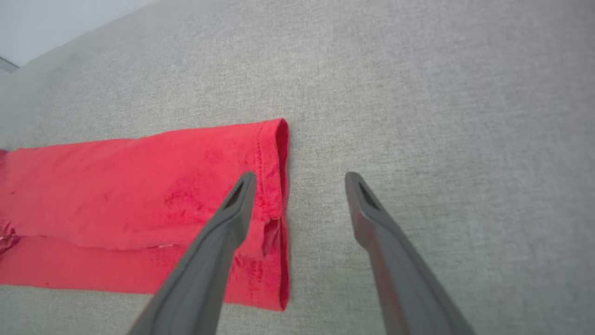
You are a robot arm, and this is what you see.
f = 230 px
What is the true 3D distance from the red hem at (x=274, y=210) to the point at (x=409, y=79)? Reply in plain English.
They're about 13.6 centimetres apart.
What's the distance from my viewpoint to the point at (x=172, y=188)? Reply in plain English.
Around 17.0 centimetres.
